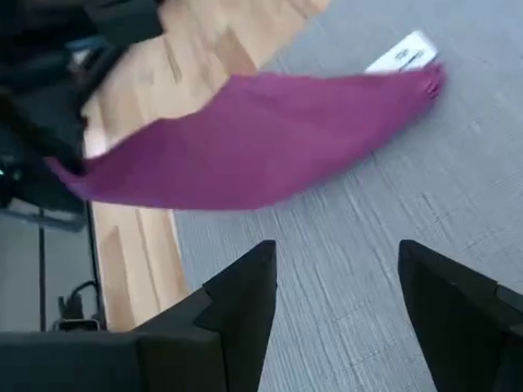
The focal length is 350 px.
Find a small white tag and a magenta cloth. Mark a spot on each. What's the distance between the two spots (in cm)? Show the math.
Small white tag: at (412, 53), depth: about 27.0 cm
Magenta cloth: at (281, 131), depth: about 29.6 cm
Difference across the image: about 11.6 cm
Depth difference = 29.6 - 27.0 = 2.6 cm
Total distance = sqrt(difference across the image^2 + depth difference^2) = sqrt(11.6^2 + 2.6^2) = 11.9 cm
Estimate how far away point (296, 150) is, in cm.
28.8
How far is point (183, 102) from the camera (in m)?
0.43
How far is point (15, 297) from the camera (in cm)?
202.5
